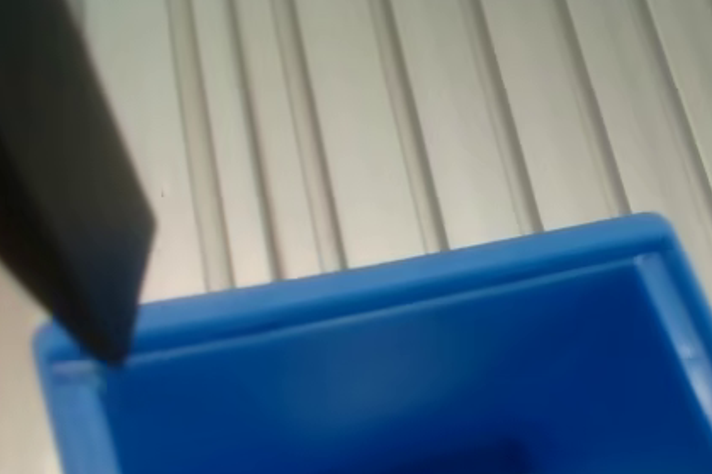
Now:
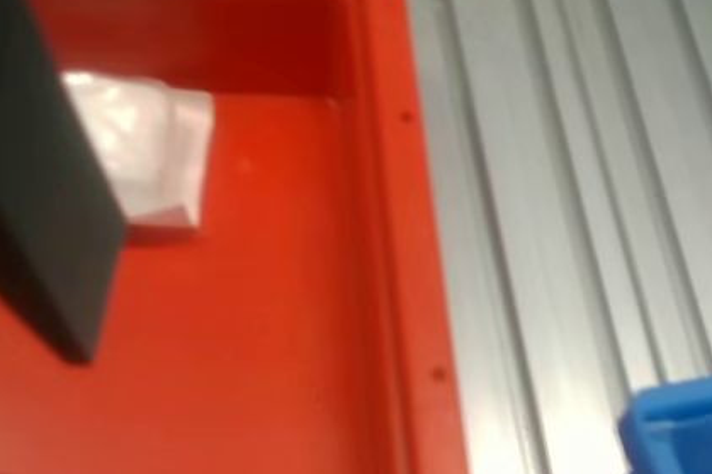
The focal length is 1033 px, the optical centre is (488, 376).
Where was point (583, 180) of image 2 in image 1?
[205, 64]
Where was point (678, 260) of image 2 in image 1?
[317, 162]
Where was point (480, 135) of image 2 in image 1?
[75, 4]
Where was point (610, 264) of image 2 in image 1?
[229, 165]
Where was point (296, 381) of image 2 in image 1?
out of view
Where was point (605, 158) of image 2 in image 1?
[237, 38]
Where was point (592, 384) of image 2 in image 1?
hidden
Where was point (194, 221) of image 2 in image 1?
out of view
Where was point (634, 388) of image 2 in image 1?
hidden
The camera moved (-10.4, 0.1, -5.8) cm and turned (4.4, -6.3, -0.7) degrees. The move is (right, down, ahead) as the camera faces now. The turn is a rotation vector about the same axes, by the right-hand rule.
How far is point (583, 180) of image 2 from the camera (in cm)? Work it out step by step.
Match in image 1: (205, 64)
Lens distortion: small
Without the rotation = (205, 64) rotated by (-4.4, 6.3, 0.7) degrees = (332, 152)
Disparity in x = 332 − 583 = -251 px
Pixels from centre = 332 − 488 = -156 px
Depth = (focal length × move right − pixels from centre × move ahead) ÷ disparity = (1033 × (-10.4) − (-156) × (-5.8)) ÷ (-251) = (-10743.2 − 904.8) ÷ (-251) = -11648 ÷ (-251) = 46.4 cm
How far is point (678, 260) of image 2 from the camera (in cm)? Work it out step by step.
Match in image 1: (317, 162)
Lens distortion: small
Without the rotation = (317, 162) rotated by (-4.4, 6.3, 0.7) degrees = (436, 244)
Disparity in x = 436 − 678 = -242 px
Pixels from centre = 436 − 488 = -52 px
Depth = (focal length × move right − pixels from centre × move ahead) ÷ disparity = (1033 × (-10.4) − (-52) × (-5.8)) ÷ (-242) = (-10743.2 − 301.6) ÷ (-242) = -11044.8 ÷ (-242) = 45.6 cm
